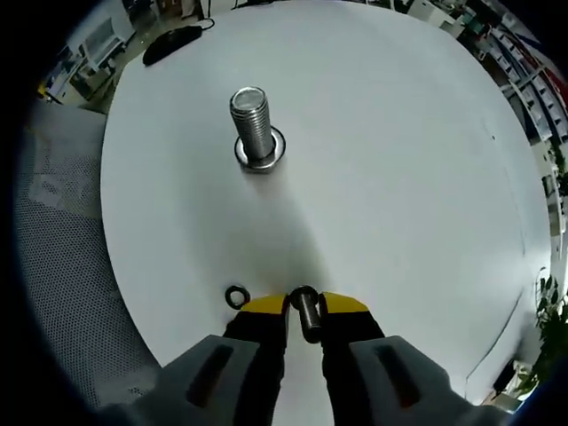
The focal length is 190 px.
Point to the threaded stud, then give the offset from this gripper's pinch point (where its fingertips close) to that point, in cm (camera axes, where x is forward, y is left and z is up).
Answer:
[252, 120], offset (-4.6, 3.2, 10.0)

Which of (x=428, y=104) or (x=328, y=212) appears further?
(x=428, y=104)

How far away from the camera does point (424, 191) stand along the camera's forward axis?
0.145 metres

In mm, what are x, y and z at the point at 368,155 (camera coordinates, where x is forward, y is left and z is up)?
(146, -62, 48)

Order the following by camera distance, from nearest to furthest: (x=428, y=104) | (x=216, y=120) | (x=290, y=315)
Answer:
(x=290, y=315), (x=216, y=120), (x=428, y=104)

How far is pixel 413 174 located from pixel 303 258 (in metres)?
0.124

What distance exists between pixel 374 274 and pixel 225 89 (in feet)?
0.717

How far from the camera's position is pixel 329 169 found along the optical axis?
0.464 feet

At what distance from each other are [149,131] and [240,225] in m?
0.150

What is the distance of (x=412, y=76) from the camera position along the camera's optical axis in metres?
0.177

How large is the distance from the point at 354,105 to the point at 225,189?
142 millimetres

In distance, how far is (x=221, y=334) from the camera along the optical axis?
0.115 metres

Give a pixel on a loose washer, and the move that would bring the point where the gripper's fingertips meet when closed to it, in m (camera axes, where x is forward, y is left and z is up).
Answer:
[236, 296], offset (-0.006, 0.055, -0.006)

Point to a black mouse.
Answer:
(173, 40)

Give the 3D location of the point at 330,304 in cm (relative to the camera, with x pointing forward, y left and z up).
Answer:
(8.8, -1.8, -4.8)

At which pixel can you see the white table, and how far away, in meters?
(399, 177), 0.145 meters

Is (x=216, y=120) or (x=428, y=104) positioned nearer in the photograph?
(x=216, y=120)

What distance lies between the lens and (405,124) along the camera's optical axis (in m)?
0.156

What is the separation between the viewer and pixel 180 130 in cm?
14.1

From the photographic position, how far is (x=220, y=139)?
14.1cm

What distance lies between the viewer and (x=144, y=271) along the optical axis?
0.387ft
